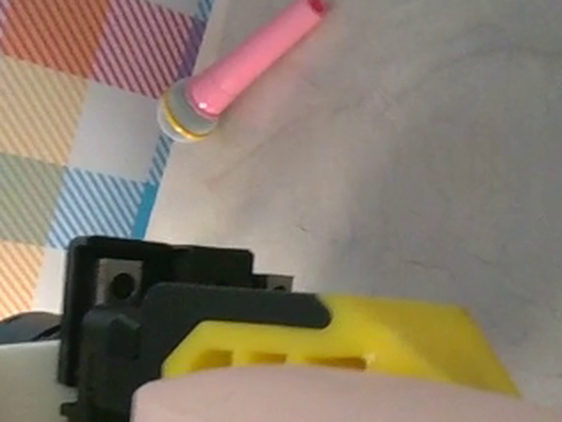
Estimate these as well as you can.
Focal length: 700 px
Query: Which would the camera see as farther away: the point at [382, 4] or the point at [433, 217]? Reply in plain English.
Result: The point at [382, 4], I'd say.
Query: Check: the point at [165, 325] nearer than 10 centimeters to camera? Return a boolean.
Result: false
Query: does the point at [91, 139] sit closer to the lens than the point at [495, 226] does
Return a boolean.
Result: false
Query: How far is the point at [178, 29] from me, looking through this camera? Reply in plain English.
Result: I'd estimate 71.0 centimeters.
